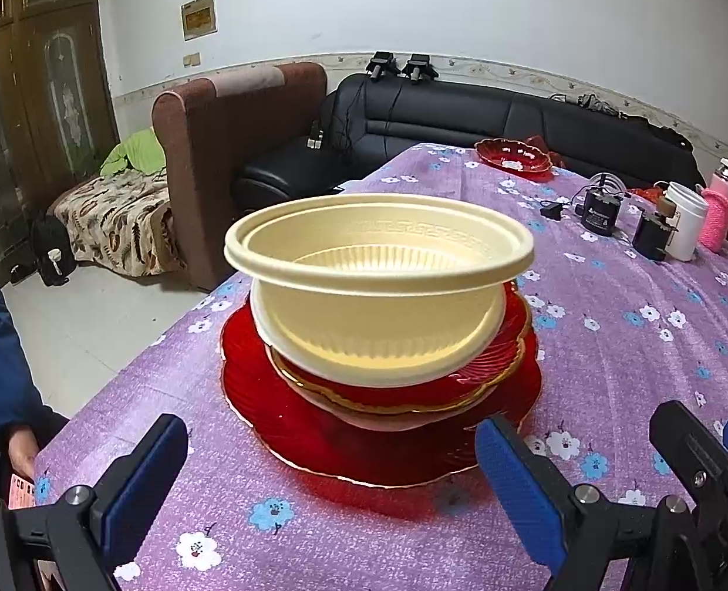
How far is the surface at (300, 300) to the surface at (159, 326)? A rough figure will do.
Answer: About 1.5 m apart.
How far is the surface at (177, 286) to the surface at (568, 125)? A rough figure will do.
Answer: About 2.0 m apart.
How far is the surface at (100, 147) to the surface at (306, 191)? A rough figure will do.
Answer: About 2.4 m apart.
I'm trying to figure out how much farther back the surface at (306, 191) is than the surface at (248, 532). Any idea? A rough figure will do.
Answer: Estimated 1.2 m.
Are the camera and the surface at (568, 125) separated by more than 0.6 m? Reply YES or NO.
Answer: YES.
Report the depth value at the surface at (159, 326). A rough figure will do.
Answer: Approximately 1.4 m.
